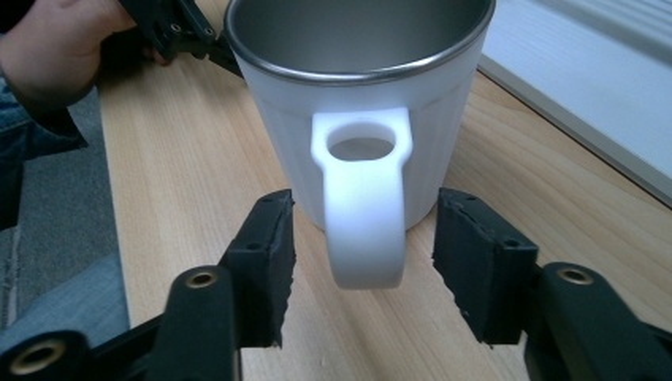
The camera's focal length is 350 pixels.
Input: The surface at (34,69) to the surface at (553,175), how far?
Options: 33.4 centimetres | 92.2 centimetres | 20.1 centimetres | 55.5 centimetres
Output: 33.4 centimetres
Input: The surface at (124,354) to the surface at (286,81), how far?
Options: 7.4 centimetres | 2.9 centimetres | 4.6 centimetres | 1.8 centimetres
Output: 7.4 centimetres
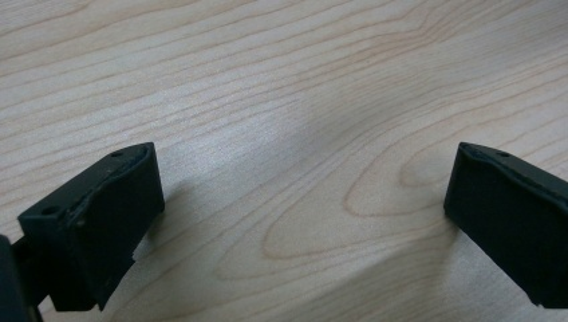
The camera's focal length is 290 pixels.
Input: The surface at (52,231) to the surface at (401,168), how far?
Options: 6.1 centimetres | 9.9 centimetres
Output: 9.9 centimetres
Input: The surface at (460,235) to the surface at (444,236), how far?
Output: 0.5 centimetres
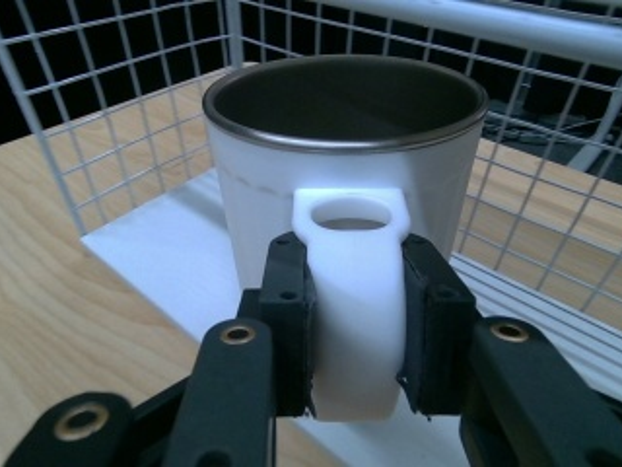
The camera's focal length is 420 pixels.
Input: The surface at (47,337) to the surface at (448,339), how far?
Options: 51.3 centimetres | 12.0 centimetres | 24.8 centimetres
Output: 24.8 centimetres
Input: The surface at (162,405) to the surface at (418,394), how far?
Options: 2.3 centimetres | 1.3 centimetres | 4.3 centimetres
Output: 4.3 centimetres
